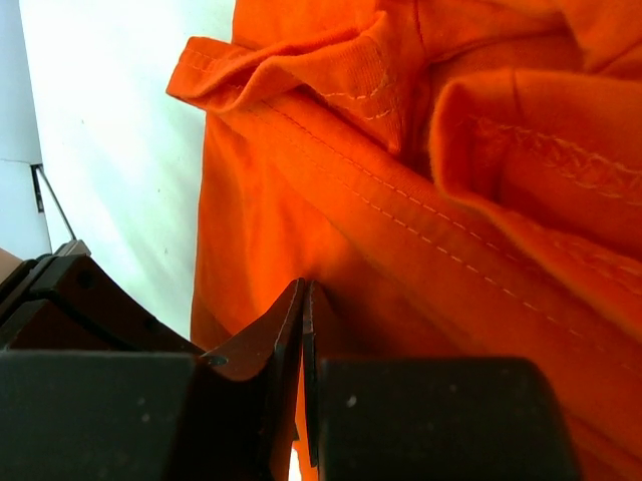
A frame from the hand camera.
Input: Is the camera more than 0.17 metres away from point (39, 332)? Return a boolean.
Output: false
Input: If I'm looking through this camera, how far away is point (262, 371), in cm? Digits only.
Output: 6.6
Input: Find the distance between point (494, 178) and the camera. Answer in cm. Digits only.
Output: 9.1
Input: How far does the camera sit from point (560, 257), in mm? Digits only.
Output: 76
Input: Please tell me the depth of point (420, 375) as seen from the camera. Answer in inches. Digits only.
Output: 1.3
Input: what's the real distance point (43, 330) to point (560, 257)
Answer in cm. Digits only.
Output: 15.3
